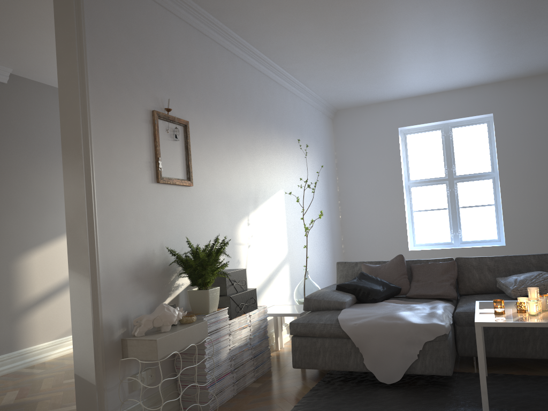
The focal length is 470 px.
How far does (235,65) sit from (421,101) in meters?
3.30

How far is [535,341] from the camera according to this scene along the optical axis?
319 cm

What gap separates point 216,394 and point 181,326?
0.57 meters

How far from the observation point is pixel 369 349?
315 centimetres

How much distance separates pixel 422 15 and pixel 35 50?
3.30 m

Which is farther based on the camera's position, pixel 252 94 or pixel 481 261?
pixel 252 94

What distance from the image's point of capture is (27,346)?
176 inches

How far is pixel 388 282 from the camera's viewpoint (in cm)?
400

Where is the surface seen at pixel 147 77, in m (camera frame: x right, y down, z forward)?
(-0.81, -0.87, 3.03)

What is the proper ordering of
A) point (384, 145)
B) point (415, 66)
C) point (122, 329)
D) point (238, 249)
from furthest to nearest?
1. point (384, 145)
2. point (415, 66)
3. point (238, 249)
4. point (122, 329)

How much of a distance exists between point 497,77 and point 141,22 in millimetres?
4661

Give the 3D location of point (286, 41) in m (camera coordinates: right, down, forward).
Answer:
(0.11, -1.55, 4.29)

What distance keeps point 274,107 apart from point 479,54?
224 cm

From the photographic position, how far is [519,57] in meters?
5.20

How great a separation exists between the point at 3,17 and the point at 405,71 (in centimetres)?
399

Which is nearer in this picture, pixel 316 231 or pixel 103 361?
pixel 103 361

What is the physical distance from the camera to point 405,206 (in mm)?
6623

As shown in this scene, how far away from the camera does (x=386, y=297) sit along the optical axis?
385 centimetres

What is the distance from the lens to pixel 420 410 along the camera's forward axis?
2.69m

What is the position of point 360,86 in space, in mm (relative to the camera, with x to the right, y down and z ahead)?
(1069, -1556, 5835)

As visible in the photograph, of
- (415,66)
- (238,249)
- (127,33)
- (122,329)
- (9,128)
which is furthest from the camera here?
(415,66)

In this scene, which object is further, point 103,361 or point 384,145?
point 384,145

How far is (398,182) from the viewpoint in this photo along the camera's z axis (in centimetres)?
660
